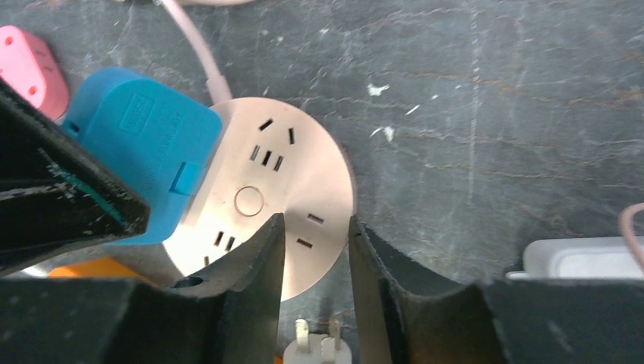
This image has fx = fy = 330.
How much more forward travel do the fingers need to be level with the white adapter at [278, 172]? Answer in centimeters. Something like 2.0 centimeters.
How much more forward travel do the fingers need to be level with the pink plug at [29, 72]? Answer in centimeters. Something like 10.4 centimeters.
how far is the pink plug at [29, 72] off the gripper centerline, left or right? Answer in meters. Estimate: 0.183 meters left.
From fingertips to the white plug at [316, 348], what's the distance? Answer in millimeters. It measures 74 millimeters.
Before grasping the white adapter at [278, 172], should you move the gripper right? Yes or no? No
